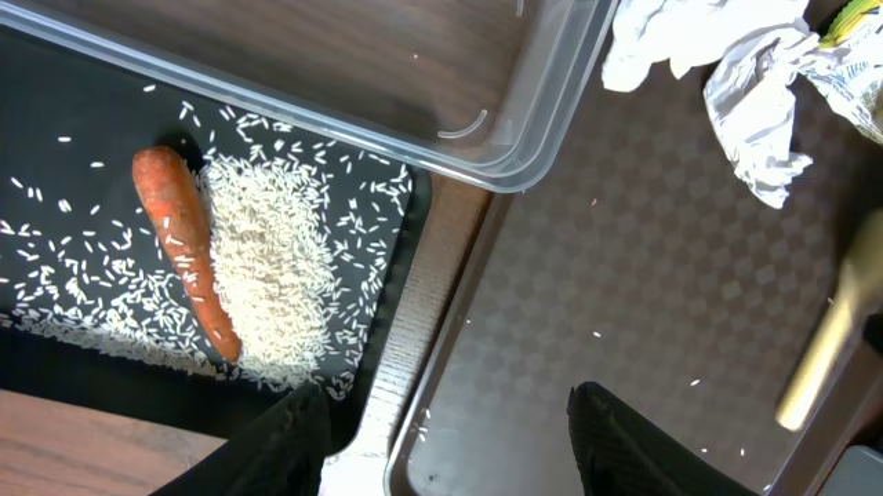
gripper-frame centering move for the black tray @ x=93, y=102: Left 19.1 cm, then up 3.8 cm
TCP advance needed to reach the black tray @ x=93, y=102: 18.0 cm
